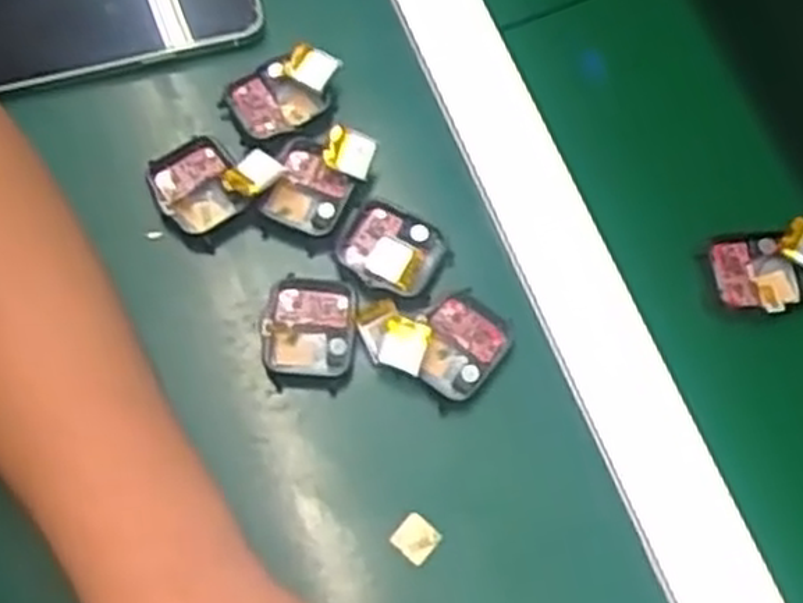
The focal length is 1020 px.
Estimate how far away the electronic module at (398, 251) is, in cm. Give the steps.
Endpoints: (347, 227), (436, 276)
Physical size ≈ 4.4 cm
Size in pixels = √((436 − 347)² + (276 − 227)²) = 102 px
Depth = focal length × physical size / size in pixels = 1020 × 4.4 / 102 = 44.0 cm
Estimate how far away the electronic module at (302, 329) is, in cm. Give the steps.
Endpoints: (308, 278), (308, 379)
Physical size ≈ 4.3 cm
Size in pixels = 379 − 278 = 101 px
Depth = focal length × physical size / size in pixels = 1020 × 4.3 / 101 = 43.4 cm
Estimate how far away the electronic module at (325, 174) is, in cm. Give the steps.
Endpoints: (340, 125), (295, 233)
Physical size ≈ 5.1 cm
Size in pixels = √((340 − 295)² + (233 − 125)²) = 117 px
Depth = focal length × physical size / size in pixels = 1020 × 5.1 / 117 = 44.5 cm
